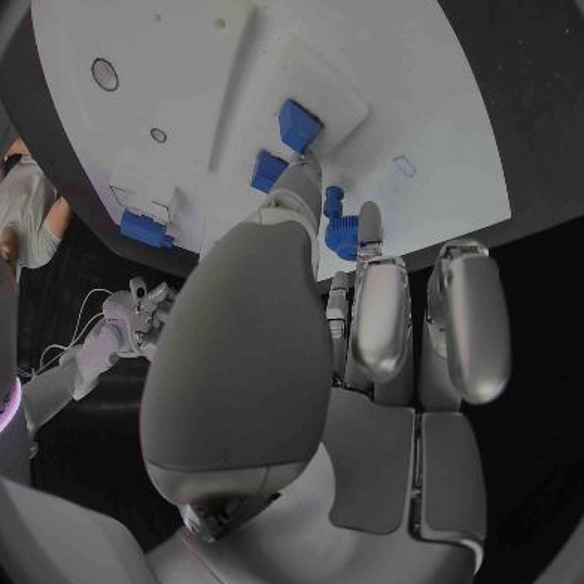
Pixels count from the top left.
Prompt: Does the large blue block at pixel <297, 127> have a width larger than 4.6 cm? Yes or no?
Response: no

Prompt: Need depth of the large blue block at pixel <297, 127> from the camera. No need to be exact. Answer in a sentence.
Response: The distance from the camera to the large blue block at pixel <297, 127> is 8 cm.

